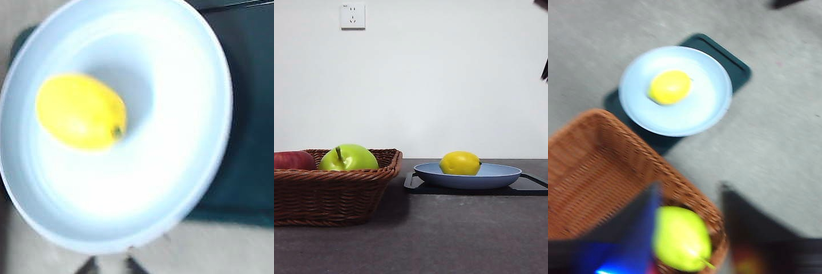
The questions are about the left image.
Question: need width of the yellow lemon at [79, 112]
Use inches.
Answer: 2.6

